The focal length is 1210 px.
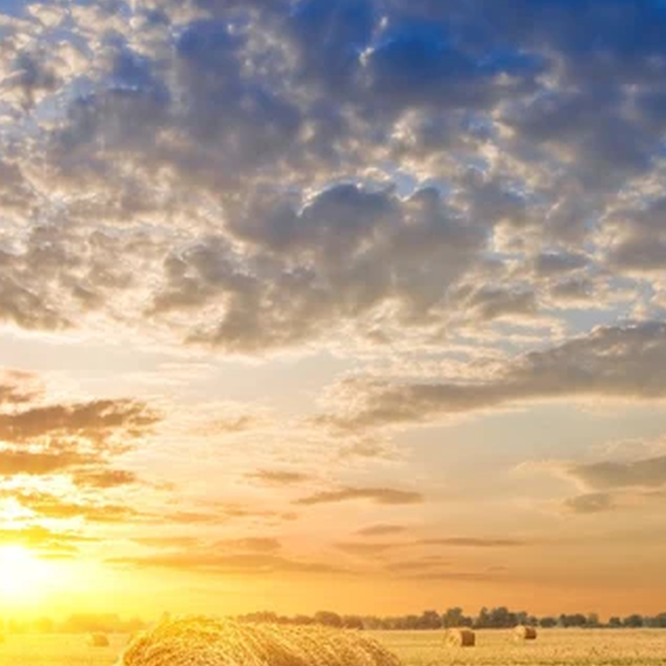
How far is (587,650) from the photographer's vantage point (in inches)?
1892

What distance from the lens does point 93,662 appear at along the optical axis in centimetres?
4195

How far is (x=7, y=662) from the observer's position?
142 feet

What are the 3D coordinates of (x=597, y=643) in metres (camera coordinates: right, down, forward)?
(12.99, 15.31, 58.02)

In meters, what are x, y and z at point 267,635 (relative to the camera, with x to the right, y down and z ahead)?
(-0.65, 3.04, 11.97)

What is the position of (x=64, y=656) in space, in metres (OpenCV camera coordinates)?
(-10.87, 13.14, 48.64)

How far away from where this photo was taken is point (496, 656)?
43041 millimetres

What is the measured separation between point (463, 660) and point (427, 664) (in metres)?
3.31

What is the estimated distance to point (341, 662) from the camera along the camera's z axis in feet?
39.3

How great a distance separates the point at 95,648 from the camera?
6132 centimetres

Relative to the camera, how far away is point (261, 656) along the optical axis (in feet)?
37.0

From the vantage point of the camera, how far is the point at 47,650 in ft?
194

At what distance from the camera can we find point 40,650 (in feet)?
195
